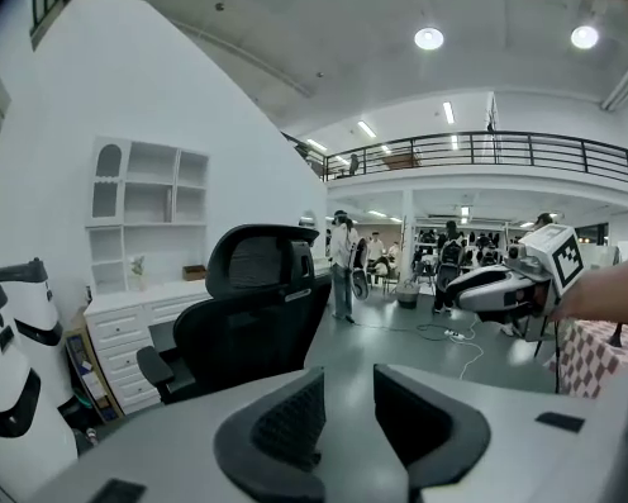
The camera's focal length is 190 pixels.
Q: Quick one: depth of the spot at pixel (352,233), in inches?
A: The depth is 103.3 inches.
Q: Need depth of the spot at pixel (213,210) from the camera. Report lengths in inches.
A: Estimated at 68.7 inches.
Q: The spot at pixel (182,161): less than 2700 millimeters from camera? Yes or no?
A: yes
